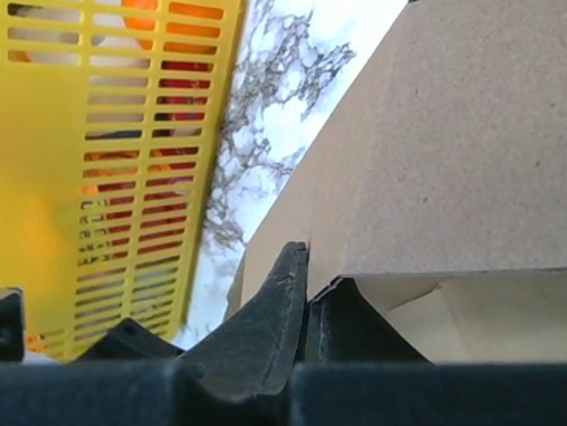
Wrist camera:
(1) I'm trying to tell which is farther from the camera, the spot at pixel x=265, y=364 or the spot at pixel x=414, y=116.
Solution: the spot at pixel x=414, y=116
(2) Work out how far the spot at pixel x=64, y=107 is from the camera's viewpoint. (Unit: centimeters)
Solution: 42.7 centimetres
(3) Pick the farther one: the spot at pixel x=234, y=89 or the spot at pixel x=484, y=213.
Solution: the spot at pixel x=234, y=89
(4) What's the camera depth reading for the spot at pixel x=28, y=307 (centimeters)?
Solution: 52.2 centimetres
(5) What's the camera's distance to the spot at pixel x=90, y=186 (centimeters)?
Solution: 47.8 centimetres
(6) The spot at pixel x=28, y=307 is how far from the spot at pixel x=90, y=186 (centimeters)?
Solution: 12.3 centimetres
